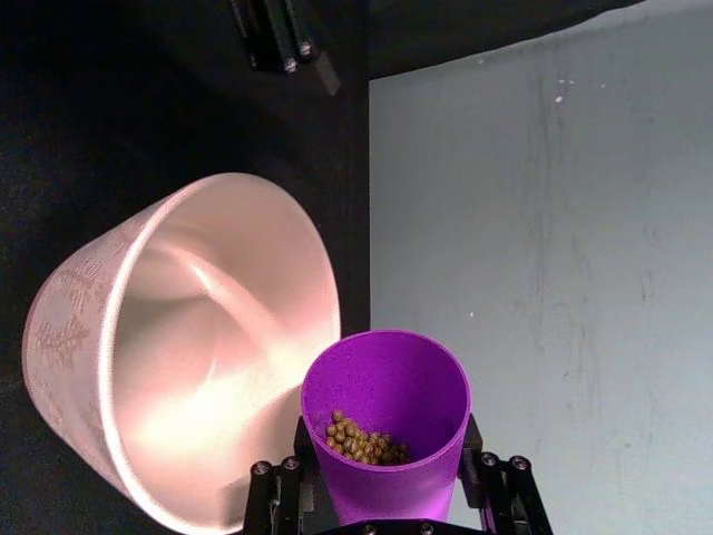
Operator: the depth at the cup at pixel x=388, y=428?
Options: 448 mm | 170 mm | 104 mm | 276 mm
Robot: 170 mm
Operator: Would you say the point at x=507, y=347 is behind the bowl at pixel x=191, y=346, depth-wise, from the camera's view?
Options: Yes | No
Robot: Yes
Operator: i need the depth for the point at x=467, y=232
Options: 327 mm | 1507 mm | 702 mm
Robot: 702 mm
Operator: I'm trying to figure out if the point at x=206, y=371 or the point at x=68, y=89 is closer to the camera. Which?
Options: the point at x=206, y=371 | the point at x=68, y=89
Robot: the point at x=68, y=89
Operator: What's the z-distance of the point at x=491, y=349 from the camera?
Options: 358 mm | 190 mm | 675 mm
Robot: 675 mm
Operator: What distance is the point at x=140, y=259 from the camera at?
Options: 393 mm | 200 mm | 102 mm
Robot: 200 mm
